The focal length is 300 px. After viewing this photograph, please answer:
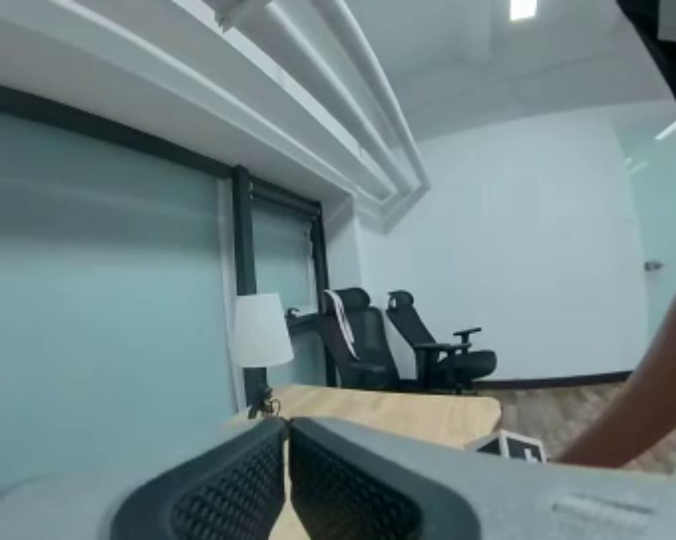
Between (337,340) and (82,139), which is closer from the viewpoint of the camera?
(82,139)

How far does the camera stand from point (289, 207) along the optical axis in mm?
1866

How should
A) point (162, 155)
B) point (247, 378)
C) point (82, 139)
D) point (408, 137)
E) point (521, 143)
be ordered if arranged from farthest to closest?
point (521, 143) > point (408, 137) > point (247, 378) > point (162, 155) > point (82, 139)

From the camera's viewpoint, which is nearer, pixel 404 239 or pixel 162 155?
pixel 162 155

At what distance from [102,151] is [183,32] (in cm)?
51.1

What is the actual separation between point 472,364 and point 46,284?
229.9 cm

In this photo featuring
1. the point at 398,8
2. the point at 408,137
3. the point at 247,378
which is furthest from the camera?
the point at 398,8

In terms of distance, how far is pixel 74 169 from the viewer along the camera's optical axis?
2.442 ft

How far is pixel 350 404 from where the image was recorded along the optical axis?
93.5cm

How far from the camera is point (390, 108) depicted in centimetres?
143.9

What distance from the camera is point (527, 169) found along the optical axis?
8.131 ft

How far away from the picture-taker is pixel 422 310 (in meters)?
2.827

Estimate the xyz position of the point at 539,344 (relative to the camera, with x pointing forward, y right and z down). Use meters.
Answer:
(2.422, 1.777, 0.634)

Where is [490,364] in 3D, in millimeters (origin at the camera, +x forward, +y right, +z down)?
(1967, 1058, 638)

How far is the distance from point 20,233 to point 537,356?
3363mm

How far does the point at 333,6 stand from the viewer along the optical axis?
0.784m

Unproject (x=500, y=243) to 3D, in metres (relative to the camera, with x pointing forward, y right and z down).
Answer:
(2.581, 1.441, -0.236)

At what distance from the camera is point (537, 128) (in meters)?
2.429

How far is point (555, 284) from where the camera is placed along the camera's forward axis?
93.87 inches

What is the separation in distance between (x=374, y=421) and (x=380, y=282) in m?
1.792

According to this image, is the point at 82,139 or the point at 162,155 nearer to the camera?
the point at 82,139

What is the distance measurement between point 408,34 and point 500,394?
127.14 inches

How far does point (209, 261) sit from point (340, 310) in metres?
0.888
